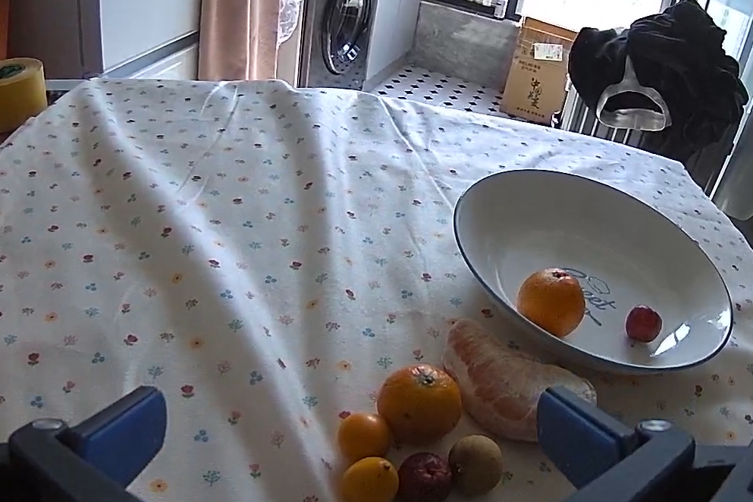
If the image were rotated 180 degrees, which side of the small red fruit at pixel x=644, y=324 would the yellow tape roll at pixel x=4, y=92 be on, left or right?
right

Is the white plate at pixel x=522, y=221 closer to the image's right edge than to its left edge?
yes

